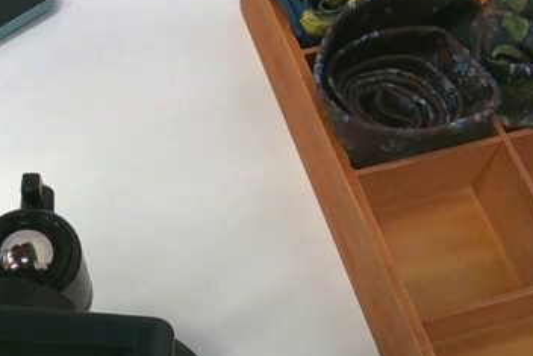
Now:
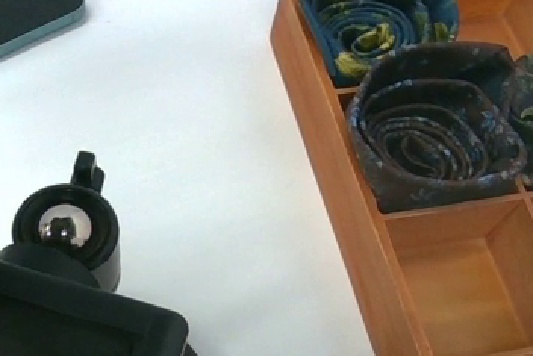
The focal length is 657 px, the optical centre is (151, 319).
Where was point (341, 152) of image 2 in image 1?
[311, 112]
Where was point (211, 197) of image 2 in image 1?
[189, 171]
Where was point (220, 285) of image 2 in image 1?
[202, 258]
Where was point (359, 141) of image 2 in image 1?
[324, 98]
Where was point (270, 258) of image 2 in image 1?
[251, 226]
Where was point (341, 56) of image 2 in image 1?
[305, 16]
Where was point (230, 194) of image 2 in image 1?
[208, 167]
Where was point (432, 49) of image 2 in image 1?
out of view
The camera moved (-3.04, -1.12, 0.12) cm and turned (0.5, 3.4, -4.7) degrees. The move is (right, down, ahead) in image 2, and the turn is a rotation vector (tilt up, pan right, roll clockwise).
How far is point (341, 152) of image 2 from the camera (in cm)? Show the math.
Same point in image 1: (311, 112)
Lens distortion: small
Corrected for the turn = (311, 112) rotated by (-0.5, -3.4, 4.7) degrees = (286, 133)
Disparity in x = 286 − 341 = -55 px
Pixels from centre = 286 − 151 = 135 px
Depth = (focal length × move right − pixels from centre × move ahead) ÷ disparity = (657 × (-3.04) − 135 × 0.12) ÷ (-55) = (-1997.28 − 16.2) ÷ (-55) = -2013.48 ÷ (-55) = 36.6 cm
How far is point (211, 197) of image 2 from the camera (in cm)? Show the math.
Same point in image 1: (189, 171)
Lens distortion: small
Corrected for the turn = (189, 171) rotated by (-0.5, -3.4, 4.7) degrees = (162, 179)
Disparity in x = 162 − 211 = -49 px
Pixels from centre = 162 − 151 = 11 px
Depth = (focal length × move right − pixels from centre × move ahead) ÷ disparity = (657 × (-3.04) − 11 × 0.12) ÷ (-49) = (-1997.28 − 1.32) ÷ (-49) = -1998.6 ÷ (-49) = 40.8 cm
